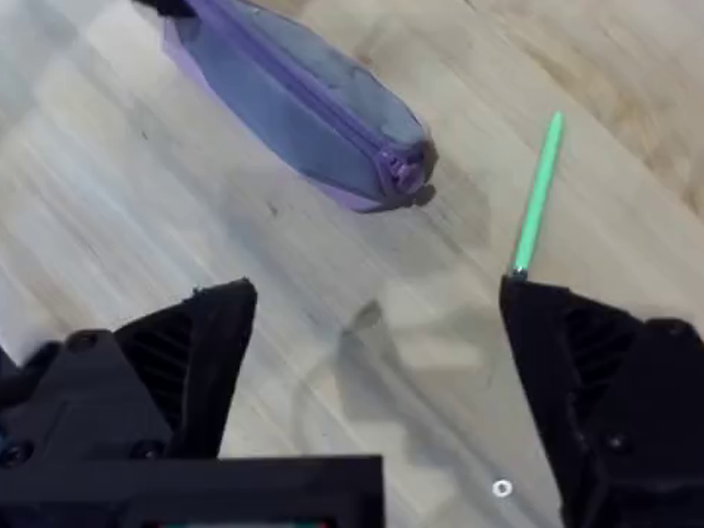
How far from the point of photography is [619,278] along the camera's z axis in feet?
1.186

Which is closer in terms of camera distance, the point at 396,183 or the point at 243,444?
the point at 396,183

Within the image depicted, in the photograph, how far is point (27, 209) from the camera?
446mm

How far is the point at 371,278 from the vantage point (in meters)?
0.393

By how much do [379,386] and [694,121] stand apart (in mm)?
285

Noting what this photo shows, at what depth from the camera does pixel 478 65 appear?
0.383 metres

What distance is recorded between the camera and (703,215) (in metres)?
0.353

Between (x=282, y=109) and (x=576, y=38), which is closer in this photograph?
(x=282, y=109)

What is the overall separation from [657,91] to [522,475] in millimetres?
282

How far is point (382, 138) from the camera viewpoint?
12.39 inches

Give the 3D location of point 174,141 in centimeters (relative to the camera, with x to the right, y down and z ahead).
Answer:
(-13.9, -9.5, 42.5)

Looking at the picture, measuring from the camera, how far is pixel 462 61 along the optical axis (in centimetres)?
38.6

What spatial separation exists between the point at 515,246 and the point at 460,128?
9.3 centimetres

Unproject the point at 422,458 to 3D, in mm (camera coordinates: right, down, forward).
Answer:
(50, 138, 382)

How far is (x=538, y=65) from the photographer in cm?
37.5

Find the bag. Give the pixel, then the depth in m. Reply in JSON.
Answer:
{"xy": [297, 93], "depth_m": 0.312}

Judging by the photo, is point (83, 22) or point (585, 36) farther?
point (83, 22)

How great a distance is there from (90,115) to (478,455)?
0.396 metres
